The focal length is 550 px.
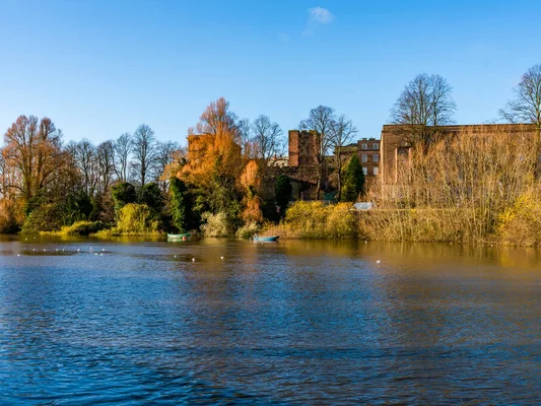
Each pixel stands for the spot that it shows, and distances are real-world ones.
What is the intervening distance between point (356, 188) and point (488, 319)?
55.8 meters

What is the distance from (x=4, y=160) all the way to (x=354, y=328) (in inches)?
2394

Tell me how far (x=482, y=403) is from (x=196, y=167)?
178 ft

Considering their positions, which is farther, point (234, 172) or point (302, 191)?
point (302, 191)

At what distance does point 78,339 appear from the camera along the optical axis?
12223 mm

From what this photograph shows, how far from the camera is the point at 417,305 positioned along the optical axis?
16285 mm

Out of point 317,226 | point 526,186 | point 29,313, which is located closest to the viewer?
point 29,313

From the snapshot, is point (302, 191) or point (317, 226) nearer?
point (317, 226)

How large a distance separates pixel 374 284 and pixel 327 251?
16.9 metres

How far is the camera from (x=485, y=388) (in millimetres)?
9115

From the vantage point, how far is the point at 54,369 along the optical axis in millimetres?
10128

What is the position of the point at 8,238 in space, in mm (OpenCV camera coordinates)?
(-26843, 3590, 56200)

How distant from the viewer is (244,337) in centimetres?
1242

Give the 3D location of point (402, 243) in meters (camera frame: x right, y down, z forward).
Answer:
(10.92, 3.32, 45.28)

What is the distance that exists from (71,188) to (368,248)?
144ft

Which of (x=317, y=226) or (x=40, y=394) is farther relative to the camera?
(x=317, y=226)

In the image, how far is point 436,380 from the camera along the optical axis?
31.2 feet

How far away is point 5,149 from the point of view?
62.3 meters

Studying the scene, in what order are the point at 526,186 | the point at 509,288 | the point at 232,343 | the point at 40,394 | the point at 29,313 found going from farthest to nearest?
the point at 526,186 → the point at 509,288 → the point at 29,313 → the point at 232,343 → the point at 40,394

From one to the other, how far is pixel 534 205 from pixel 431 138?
664 inches

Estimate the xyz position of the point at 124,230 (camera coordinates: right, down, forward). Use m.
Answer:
(-16.38, 3.13, 61.39)

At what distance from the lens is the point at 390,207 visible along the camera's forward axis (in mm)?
47471

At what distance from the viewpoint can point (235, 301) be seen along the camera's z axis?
1685 centimetres
